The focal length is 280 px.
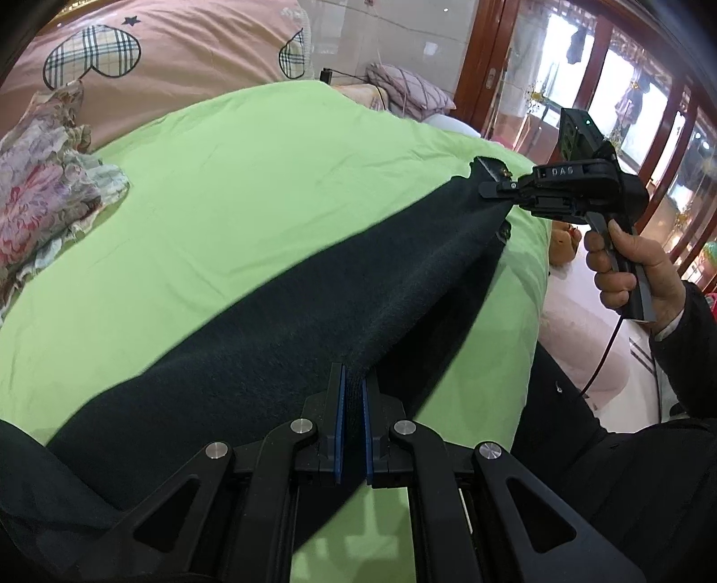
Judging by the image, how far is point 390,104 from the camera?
1.23 m

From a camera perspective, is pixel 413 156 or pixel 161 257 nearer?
pixel 161 257

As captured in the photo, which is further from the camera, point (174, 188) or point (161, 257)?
point (174, 188)

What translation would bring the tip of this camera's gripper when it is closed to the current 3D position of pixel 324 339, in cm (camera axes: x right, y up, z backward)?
(-2.0, 0.9, -5.5)

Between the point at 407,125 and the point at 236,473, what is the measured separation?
2.201ft

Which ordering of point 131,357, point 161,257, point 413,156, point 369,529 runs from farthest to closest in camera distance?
point 413,156
point 161,257
point 131,357
point 369,529

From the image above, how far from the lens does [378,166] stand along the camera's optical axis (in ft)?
1.25

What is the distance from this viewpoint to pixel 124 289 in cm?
21.1

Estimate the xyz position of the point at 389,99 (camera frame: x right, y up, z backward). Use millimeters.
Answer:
(193, 1111, -1219)

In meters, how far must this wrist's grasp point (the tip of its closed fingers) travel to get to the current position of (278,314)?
0.10

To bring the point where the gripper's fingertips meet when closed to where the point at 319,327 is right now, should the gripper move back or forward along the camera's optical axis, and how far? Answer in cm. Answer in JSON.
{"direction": "forward", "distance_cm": 6.3}

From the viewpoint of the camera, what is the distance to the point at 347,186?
333mm

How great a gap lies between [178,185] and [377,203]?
0.28 meters

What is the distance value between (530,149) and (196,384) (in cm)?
250.9

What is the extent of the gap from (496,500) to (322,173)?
1.243 ft

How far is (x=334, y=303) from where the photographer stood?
0.21 m

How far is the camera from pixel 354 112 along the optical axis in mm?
541

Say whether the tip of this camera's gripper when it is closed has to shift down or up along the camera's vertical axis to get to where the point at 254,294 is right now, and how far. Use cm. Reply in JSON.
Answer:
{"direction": "up", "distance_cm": 4.0}

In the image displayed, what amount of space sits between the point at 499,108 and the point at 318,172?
1967 millimetres

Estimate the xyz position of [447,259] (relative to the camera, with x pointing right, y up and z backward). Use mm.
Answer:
(74, 33, -209)

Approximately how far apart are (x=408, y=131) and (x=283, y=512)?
2.052ft

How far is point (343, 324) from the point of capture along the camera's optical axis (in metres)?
0.19

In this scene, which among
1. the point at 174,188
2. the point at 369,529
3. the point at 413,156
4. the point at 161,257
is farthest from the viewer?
the point at 413,156

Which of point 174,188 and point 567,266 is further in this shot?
point 567,266

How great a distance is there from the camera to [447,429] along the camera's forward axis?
175 mm

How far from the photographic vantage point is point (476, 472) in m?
0.06

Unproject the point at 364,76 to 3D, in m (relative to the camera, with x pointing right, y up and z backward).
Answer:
(0.061, 1.260, -1.177)
